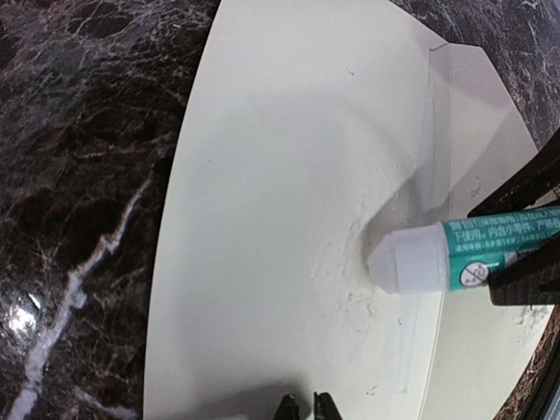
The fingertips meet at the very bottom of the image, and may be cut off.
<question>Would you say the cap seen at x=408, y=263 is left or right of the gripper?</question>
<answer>right</answer>
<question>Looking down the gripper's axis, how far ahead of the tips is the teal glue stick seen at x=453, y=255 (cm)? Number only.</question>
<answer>1.5</answer>
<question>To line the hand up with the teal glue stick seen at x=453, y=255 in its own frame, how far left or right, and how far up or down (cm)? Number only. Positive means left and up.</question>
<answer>(-4.2, 4.5)</answer>
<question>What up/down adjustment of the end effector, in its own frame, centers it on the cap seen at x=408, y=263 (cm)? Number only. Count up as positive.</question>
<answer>4.1</answer>
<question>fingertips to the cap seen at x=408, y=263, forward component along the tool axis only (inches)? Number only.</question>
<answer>0.7</answer>
